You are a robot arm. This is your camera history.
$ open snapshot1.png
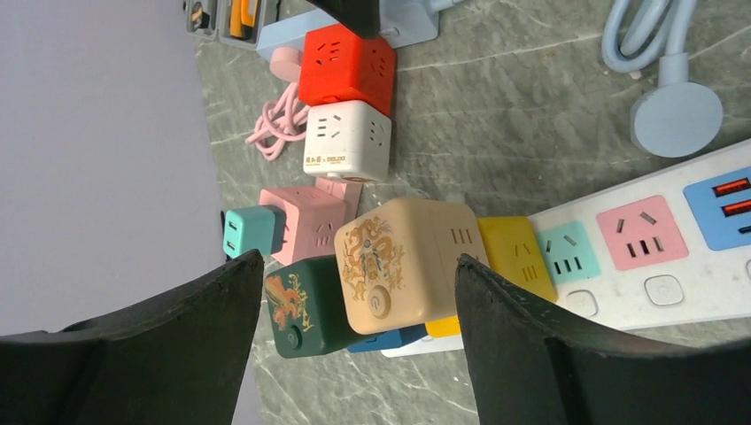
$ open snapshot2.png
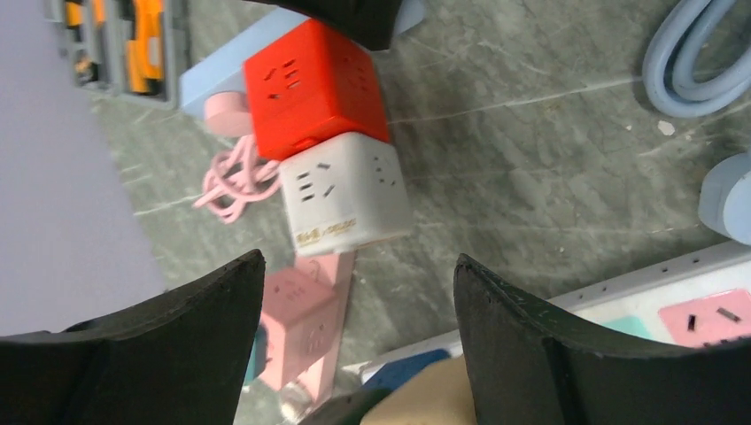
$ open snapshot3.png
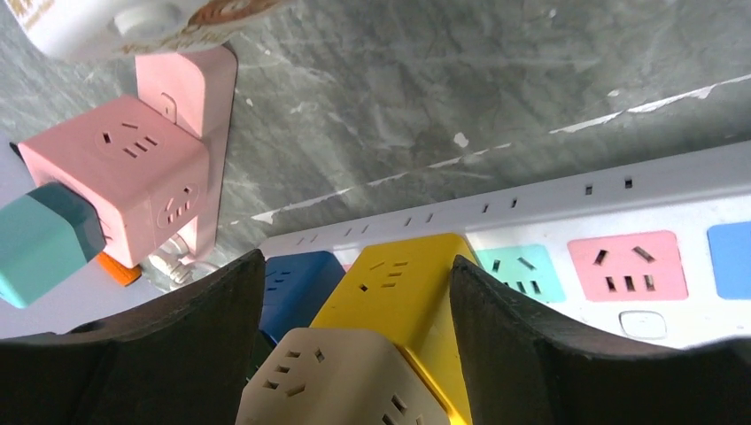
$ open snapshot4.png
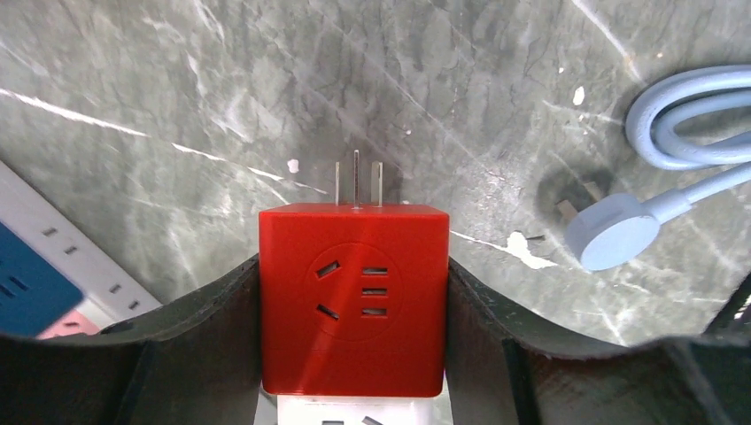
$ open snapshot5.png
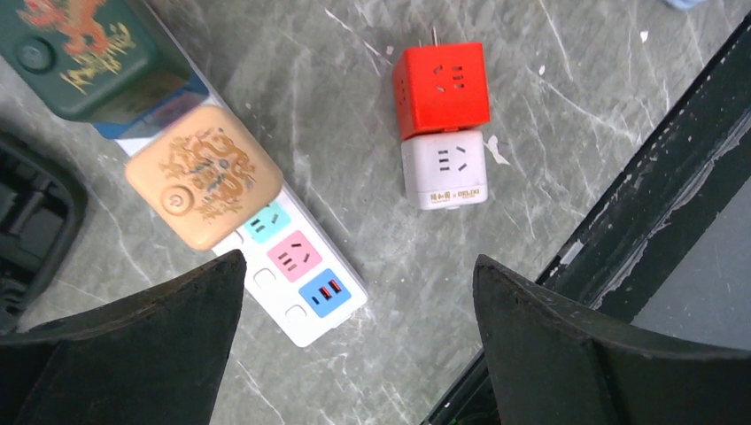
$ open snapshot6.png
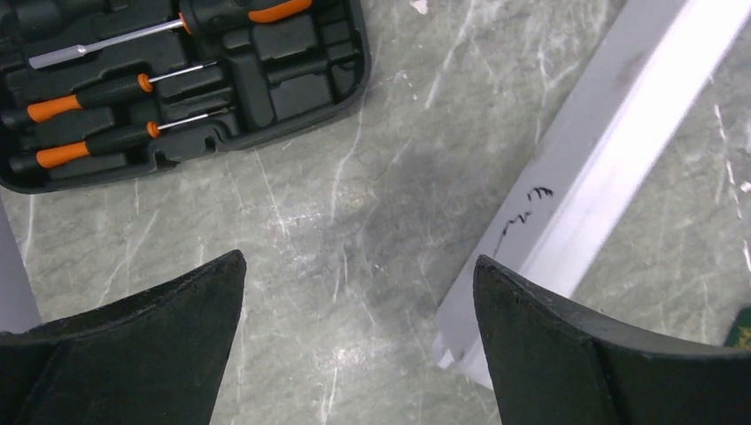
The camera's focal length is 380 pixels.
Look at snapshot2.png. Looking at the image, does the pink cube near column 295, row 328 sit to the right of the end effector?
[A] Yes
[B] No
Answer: B
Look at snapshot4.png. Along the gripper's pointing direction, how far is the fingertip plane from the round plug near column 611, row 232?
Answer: 1.8 cm
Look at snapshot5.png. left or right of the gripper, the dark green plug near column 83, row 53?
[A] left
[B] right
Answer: A
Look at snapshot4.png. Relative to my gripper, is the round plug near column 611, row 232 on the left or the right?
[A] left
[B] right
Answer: B
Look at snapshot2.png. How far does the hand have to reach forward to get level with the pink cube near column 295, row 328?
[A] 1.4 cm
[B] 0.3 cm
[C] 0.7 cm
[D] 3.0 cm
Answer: D
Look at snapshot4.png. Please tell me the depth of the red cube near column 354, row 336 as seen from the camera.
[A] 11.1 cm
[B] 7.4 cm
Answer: A
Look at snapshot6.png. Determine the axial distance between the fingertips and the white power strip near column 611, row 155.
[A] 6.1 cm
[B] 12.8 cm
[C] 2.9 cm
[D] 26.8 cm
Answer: A
